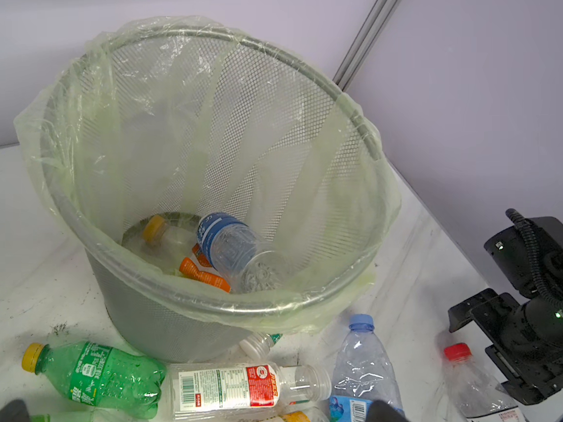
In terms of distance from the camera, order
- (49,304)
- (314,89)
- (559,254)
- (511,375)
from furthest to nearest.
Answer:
(511,375), (559,254), (49,304), (314,89)

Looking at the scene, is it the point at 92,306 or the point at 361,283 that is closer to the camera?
the point at 361,283

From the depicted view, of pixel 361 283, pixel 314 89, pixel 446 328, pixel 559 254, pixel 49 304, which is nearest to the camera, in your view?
pixel 361 283

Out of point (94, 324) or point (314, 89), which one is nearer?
point (314, 89)

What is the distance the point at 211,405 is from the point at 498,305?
0.413m

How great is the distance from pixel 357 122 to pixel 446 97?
0.518m

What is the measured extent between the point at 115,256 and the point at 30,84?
449mm

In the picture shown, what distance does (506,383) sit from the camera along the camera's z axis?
52.0 centimetres

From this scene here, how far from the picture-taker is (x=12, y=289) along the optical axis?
36.3 cm

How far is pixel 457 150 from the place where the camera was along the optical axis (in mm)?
766

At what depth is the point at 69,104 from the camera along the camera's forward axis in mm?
217

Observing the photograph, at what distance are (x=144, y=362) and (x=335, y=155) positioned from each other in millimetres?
292

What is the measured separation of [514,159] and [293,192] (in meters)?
0.496

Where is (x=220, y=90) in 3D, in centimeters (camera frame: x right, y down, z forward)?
(-6.8, -12.0, 35.7)

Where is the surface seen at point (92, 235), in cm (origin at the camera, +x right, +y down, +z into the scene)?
(-10.8, 1.3, 17.0)

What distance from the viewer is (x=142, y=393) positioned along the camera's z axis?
32.9 centimetres

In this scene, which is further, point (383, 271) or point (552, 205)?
point (552, 205)

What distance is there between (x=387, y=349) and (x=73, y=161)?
0.508 meters

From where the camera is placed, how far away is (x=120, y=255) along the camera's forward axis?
172 millimetres

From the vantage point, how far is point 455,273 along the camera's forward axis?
69.0 cm

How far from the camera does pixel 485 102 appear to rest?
71.2 cm

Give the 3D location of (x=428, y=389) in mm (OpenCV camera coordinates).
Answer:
(207, 248, 540)

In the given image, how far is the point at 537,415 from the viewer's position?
23.33 inches
